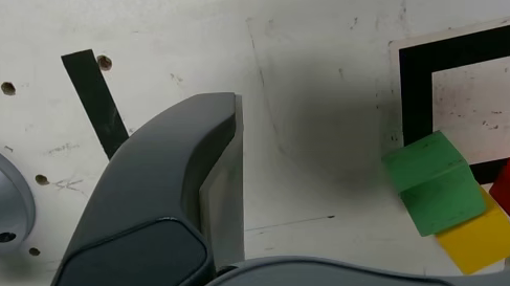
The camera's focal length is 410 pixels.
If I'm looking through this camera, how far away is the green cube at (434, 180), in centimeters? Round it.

23

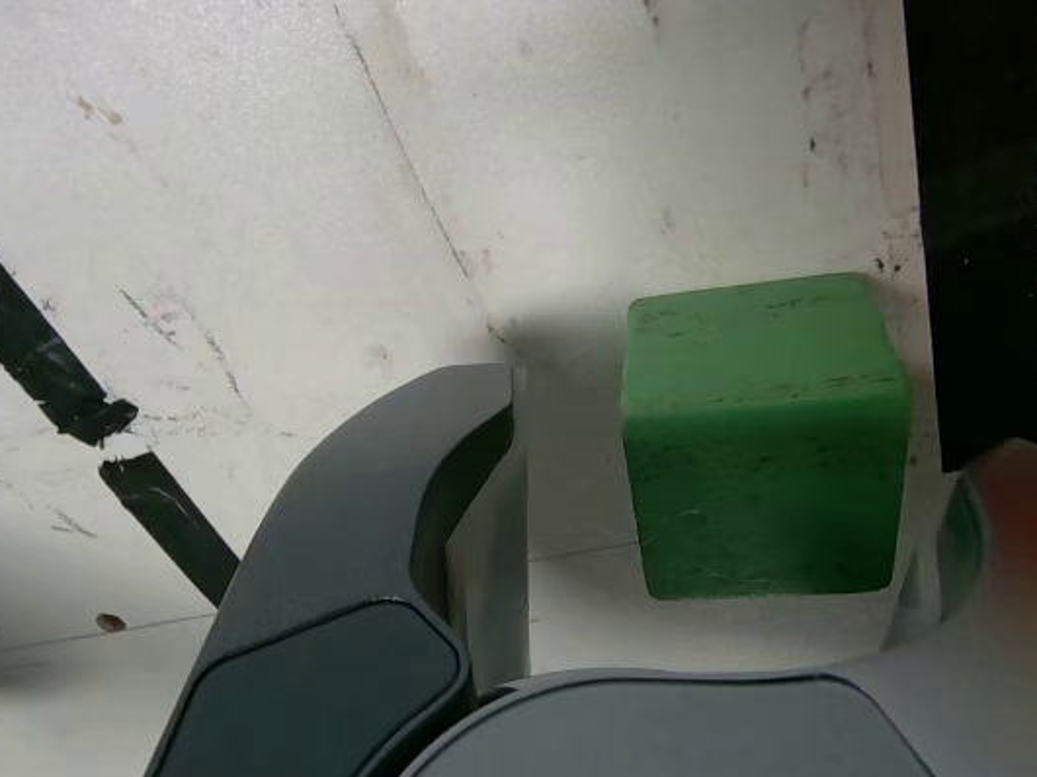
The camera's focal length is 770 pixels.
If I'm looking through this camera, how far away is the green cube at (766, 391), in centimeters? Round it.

11

